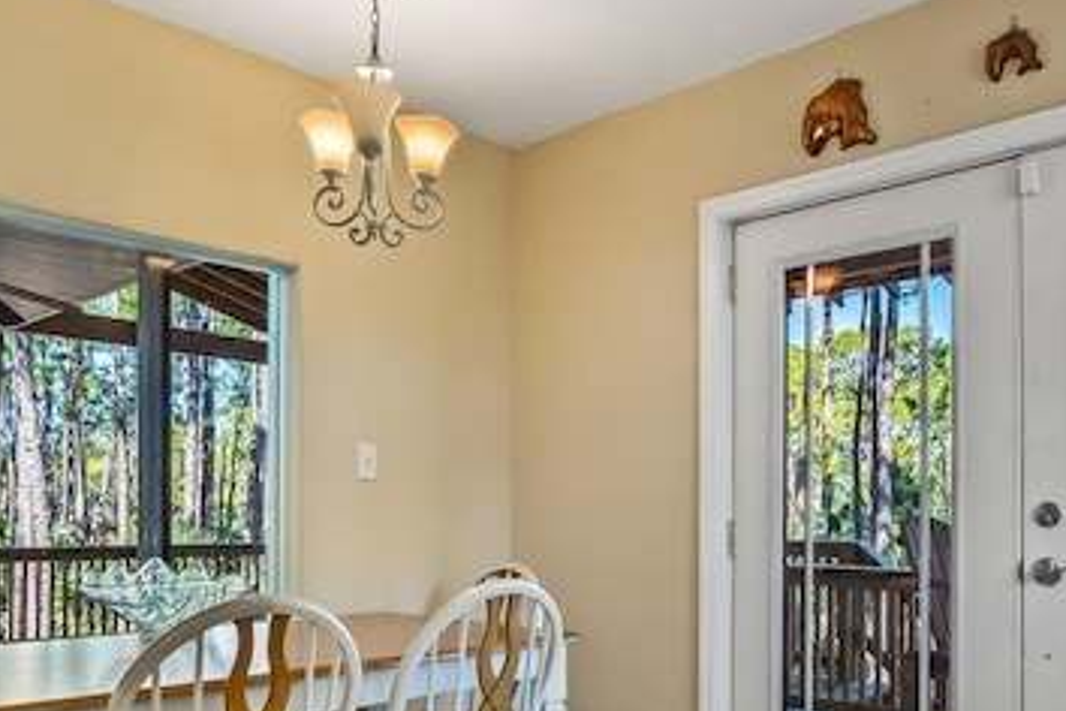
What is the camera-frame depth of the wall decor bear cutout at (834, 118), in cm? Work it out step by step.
Edges: (800, 124), (869, 109)
Real span across the view ≈ 19.8 cm
Apparent span = √((869 - 800)² + (124 - 109)²) = 71 px
Focal length ≈ 1020 px
Depth = focal length × real span / apparent span = 1020 × 19.8 / 71 = 284.5 cm
